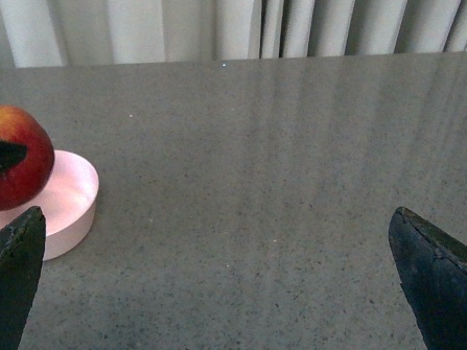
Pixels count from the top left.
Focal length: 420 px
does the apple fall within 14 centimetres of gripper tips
no
